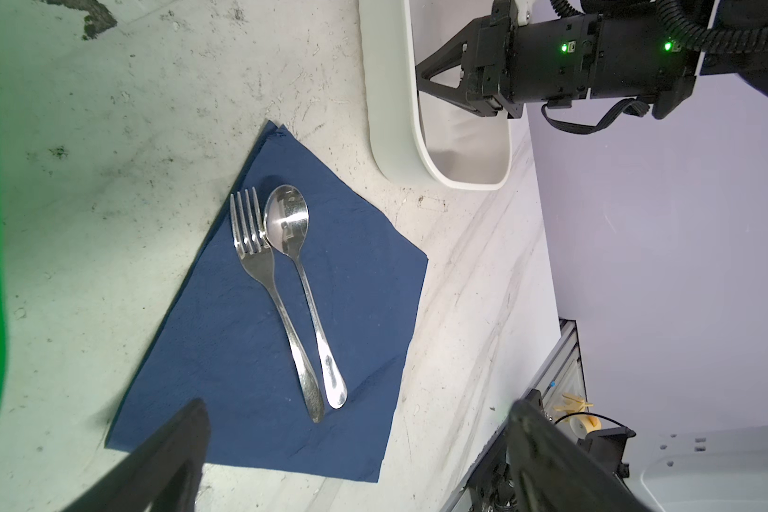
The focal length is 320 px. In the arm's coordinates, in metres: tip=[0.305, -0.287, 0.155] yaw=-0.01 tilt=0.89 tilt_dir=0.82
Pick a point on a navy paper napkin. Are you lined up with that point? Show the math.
Navy paper napkin: at (217, 356)
Where the gripper would land if it went straight down: (218, 353)
Offset right in the picture: about 0.000 m
Offset up in the picture: about -0.001 m
Picture right, in the arm's axes = (cos(yaw), sin(yaw)) = (cos(-0.01), sin(-0.01)) = (1.000, -0.010)
Picture up, in the arm's axes = (-sin(yaw), cos(yaw)) = (0.010, 1.000)
Move = offset right * picture right + offset up * picture up = 0.000 * (1.000, -0.010) + (-0.001) * (0.010, 1.000) = (0.000, -0.001) m
Goal = tip + move = (0.305, -0.287) + (0.000, -0.001) = (0.305, -0.288) m
Distance to move = sqrt(0.000^2 + (-0.001)^2) = 0.001 m
Lined up (within 0.02 m)? 0.001 < 0.02, so yes
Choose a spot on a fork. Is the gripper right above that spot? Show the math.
Fork: at (249, 238)
Where the gripper would land if it went straight down: (218, 353)
Offset right in the picture: about 0.014 m
Offset up in the picture: about 0.067 m
Picture right, in the arm's axes = (cos(yaw), sin(yaw)) = (cos(-0.01), sin(-0.01)) = (1.000, -0.010)
Picture up, in the arm's axes = (-sin(yaw), cos(yaw)) = (0.010, 1.000)
Move = offset right * picture right + offset up * picture up = 0.014 * (1.000, -0.010) + 0.067 * (0.010, 1.000) = (0.015, 0.067) m
Goal = tip + move = (0.305, -0.287) + (0.015, 0.067) = (0.320, -0.220) m
Distance to move = sqrt(0.015^2 + 0.067^2) = 0.069 m
Lined up (within 0.02 m)? 0.069 >= 0.02, so no
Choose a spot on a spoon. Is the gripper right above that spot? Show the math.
Spoon: at (287, 207)
Where the gripper would land if it went straight down: (218, 353)
Offset right in the picture: about 0.033 m
Offset up in the picture: about 0.087 m
Picture right, in the arm's axes = (cos(yaw), sin(yaw)) = (cos(-0.01), sin(-0.01)) = (1.000, -0.010)
Picture up, in the arm's axes = (-sin(yaw), cos(yaw)) = (0.010, 1.000)
Move = offset right * picture right + offset up * picture up = 0.033 * (1.000, -0.010) + 0.087 * (0.010, 1.000) = (0.034, 0.087) m
Goal = tip + move = (0.305, -0.287) + (0.034, 0.087) = (0.339, -0.200) m
Distance to move = sqrt(0.034^2 + 0.087^2) = 0.093 m
Lined up (within 0.02 m)? 0.093 >= 0.02, so no
